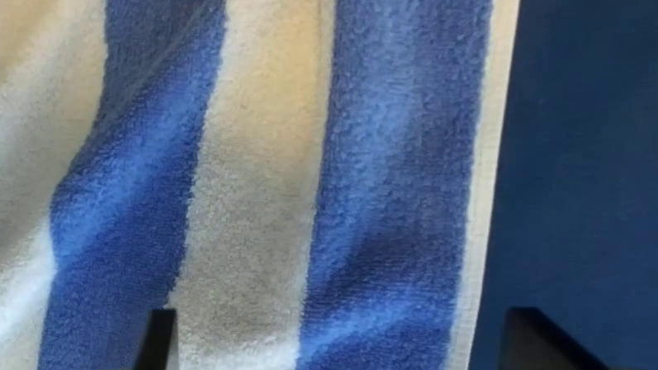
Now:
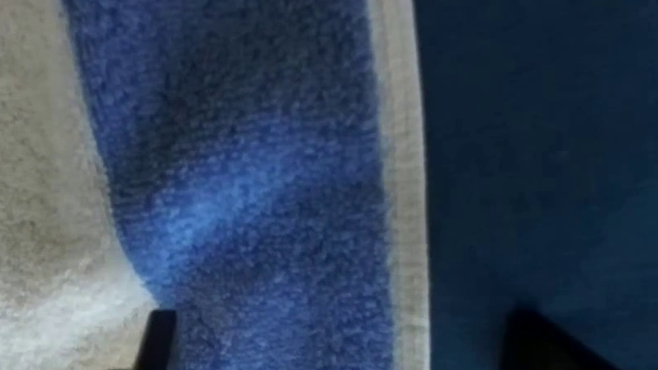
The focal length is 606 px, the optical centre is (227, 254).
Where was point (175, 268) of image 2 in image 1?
[317, 353]
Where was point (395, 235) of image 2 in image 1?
[450, 362]
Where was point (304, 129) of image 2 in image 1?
[420, 295]
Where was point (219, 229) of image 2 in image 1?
[352, 336]
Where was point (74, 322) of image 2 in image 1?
out of view
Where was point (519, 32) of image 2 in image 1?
[538, 275]
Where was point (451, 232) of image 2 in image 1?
[482, 366]
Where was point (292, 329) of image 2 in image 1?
out of view
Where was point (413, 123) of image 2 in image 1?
[475, 305]
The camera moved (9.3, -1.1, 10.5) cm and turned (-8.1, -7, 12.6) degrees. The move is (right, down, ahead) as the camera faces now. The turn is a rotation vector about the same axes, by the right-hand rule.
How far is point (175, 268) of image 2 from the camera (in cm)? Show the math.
In image 1: (317, 353)
Lens distortion: small
With the camera's turn undone = (317, 353) rotated by (8.1, 7, -12.6) degrees = (403, 238)
Disparity in x = 403 - 175 = 228 px
Pixels from centre = 403 - 227 = 176 px
Depth = (focal length × move right - pixels from centre × move ahead) / disparity = (606 × 9.3 - 176 × 10.5) / 228 = (5635.8 - 1848) / 228 = 3787.8 / 228 = 16.6 cm
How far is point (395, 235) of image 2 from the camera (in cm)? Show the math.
In image 1: (450, 362)
Lens distortion: small
With the camera's turn undone = (450, 362) rotated by (8.1, 7, -12.6) degrees = (545, 218)
Disparity in x = 545 - 395 = 150 px
Pixels from centre = 545 - 227 = 318 px
Depth = (focal length × move right - pixels from centre × move ahead) / disparity = (606 × 9.3 - 318 × 10.5) / 150 = (5635.8 - 3339) / 150 = 2296.8 / 150 = 15.3 cm
